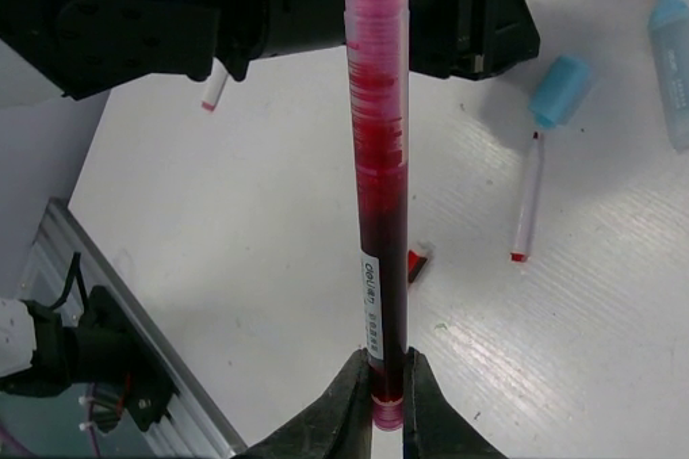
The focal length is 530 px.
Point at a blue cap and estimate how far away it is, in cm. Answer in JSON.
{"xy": [558, 96], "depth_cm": 34.1}
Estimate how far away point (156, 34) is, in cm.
20.3
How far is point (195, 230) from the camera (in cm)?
56.8
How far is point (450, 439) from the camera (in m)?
0.085
